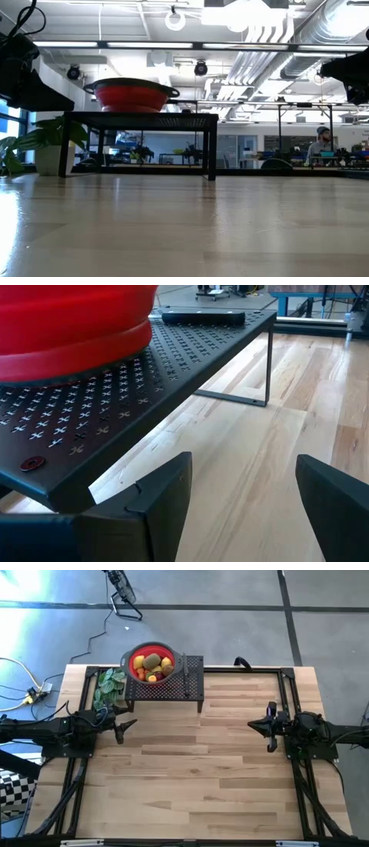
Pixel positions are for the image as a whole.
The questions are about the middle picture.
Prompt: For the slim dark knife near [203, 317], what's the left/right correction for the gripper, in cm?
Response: Approximately 3.5 cm left.

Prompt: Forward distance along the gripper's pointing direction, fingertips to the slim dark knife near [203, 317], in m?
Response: 0.231 m more.

